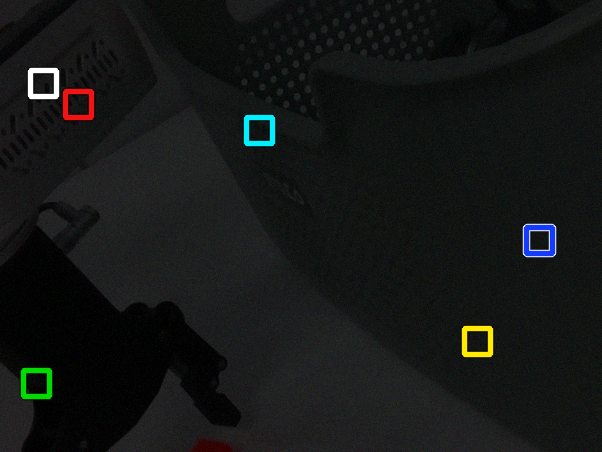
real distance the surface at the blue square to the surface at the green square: 19.2 cm.
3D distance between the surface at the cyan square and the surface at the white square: 10.6 cm.
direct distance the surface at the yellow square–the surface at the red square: 16.9 cm.
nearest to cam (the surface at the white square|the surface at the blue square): The surface at the blue square.
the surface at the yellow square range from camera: 29.7 cm.
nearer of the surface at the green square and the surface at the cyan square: The surface at the green square.
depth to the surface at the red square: 29.3 cm.
